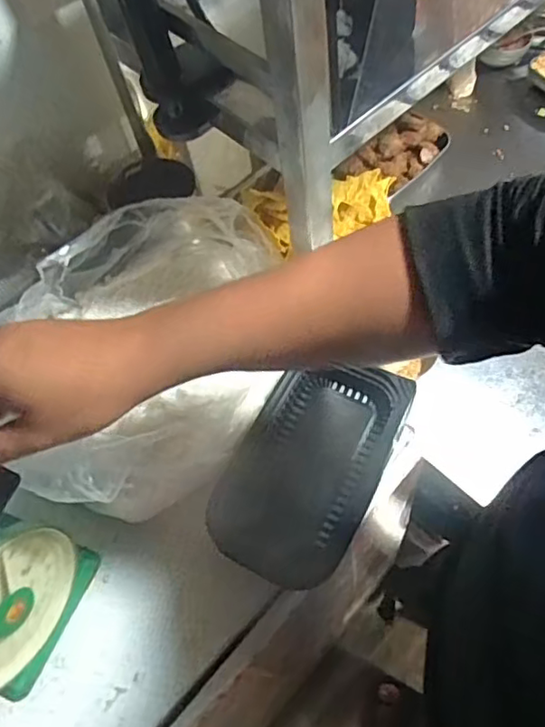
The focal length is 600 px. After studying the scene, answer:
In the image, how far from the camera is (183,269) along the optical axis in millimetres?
694

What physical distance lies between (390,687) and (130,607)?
0.928 metres

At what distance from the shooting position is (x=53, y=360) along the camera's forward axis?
1.209 feet

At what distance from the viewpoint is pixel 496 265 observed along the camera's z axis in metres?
0.318

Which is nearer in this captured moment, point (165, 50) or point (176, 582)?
point (165, 50)

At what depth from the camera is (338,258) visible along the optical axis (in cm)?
35.3

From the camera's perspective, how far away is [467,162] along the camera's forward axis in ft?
3.110

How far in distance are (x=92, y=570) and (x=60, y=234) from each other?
1.199 ft

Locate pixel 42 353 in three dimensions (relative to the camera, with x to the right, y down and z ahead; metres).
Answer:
(-0.128, -0.011, 0.368)

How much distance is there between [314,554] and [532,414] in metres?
0.353

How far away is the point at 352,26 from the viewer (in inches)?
43.97

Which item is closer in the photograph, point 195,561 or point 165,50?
point 165,50

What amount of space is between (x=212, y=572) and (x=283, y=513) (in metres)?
0.104

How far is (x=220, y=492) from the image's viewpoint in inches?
24.14

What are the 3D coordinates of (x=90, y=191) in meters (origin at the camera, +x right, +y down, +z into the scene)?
(-0.229, -0.233, 0.790)

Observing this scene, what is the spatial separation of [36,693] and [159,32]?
0.588 m

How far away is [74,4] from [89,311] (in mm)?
326

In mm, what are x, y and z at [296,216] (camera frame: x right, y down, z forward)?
(27, -146, 559)

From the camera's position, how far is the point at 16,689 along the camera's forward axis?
24.16 inches

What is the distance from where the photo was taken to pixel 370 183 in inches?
31.91
